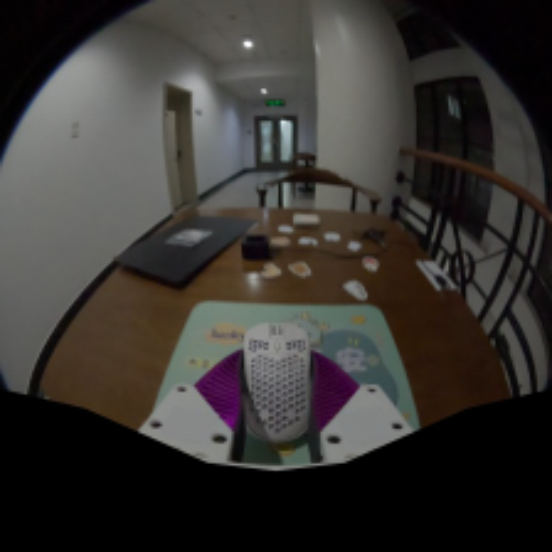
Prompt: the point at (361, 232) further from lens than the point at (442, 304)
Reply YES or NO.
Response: YES

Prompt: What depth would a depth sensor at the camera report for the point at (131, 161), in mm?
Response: 1700 millimeters

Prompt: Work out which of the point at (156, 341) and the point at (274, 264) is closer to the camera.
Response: the point at (156, 341)

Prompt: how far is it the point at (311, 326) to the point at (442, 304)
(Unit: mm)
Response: 243 millimeters

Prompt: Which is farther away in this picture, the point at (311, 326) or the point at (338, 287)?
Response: the point at (338, 287)

